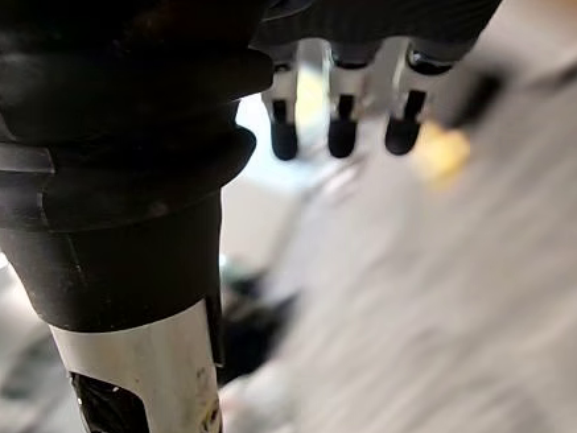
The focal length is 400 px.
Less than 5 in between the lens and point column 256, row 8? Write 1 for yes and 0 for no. 1
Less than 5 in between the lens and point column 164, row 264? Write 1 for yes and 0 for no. 1
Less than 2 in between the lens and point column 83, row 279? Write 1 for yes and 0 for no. 0
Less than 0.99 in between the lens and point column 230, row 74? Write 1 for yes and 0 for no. 0
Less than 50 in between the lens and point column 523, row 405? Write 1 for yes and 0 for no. 1
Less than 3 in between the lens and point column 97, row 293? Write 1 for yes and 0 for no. 1
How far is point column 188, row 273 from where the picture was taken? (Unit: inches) About 2.6 in from the camera.
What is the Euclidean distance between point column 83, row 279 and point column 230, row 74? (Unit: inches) About 1.5 in, straight-line.
